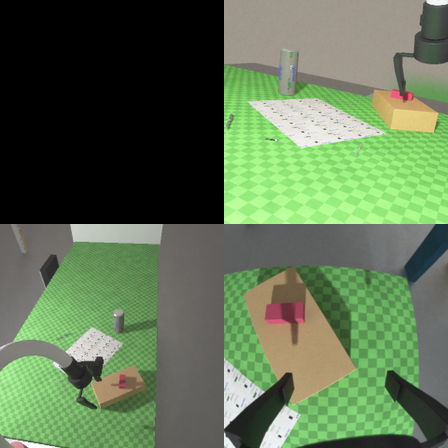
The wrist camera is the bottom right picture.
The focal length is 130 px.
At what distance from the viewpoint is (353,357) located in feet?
0.765

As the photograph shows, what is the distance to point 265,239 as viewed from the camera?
1.186m

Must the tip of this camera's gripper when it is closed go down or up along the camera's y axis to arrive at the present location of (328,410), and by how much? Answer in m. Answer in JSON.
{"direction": "down", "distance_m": 0.080}

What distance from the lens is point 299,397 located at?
16.5 centimetres

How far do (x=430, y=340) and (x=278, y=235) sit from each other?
208.6 cm

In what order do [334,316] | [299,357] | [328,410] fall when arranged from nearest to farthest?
[299,357], [328,410], [334,316]

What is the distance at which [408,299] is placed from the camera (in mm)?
272

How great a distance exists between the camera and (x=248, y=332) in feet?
0.733

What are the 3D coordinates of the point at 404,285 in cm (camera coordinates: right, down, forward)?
(16.6, -12.2, 28.0)

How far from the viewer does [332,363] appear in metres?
0.180

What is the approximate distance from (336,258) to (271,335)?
4.152ft

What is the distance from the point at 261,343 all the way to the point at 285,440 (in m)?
0.189

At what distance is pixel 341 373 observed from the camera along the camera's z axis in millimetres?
178

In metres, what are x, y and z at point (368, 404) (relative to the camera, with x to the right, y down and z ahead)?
(0.060, 0.124, 0.217)

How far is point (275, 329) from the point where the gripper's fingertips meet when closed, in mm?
118

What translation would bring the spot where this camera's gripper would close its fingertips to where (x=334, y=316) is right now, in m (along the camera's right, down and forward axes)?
(-0.008, -0.087, 0.102)

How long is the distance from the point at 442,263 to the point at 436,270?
37.1 centimetres

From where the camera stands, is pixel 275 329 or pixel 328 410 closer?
pixel 275 329

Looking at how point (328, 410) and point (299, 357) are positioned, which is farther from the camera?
point (328, 410)

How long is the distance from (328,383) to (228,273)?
169.1 cm

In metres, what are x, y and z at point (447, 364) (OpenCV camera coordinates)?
(1.187, 0.303, 1.055)

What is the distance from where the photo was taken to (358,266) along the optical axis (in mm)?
1177

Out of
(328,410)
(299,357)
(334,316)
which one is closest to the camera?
(299,357)

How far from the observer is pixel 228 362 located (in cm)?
20.6

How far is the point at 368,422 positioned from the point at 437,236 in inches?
51.84
